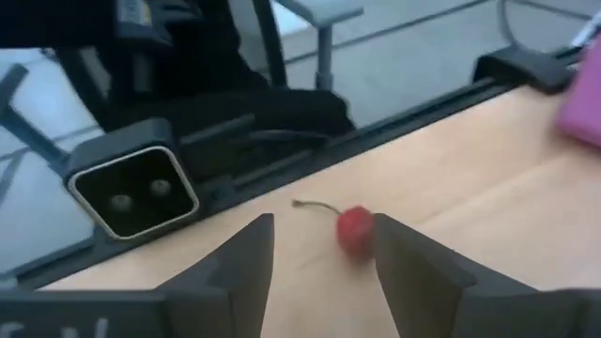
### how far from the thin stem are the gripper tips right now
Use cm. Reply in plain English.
6.1 centimeters.

